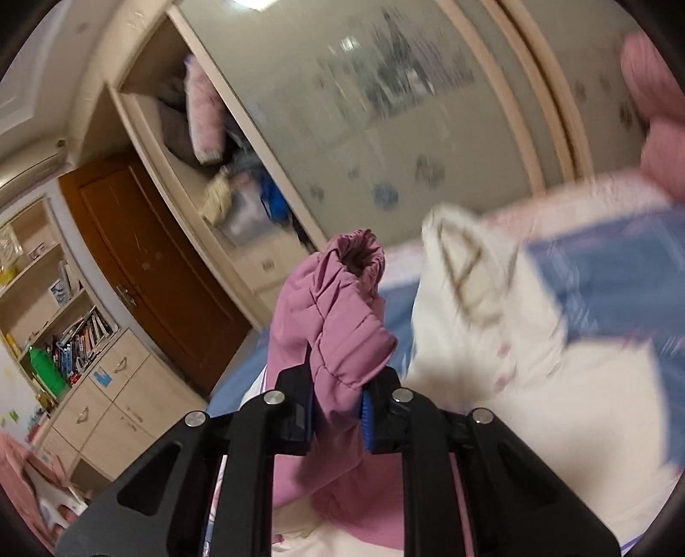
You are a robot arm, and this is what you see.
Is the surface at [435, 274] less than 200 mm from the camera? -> No.
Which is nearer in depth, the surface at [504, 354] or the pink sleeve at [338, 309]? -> pink sleeve at [338, 309]
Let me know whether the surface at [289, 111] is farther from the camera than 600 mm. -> Yes.
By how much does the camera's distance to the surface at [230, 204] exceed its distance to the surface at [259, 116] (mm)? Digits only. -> 318
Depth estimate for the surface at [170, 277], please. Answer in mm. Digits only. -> 1671
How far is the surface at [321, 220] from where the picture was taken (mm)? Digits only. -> 922
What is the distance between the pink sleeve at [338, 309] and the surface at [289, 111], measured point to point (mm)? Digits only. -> 844
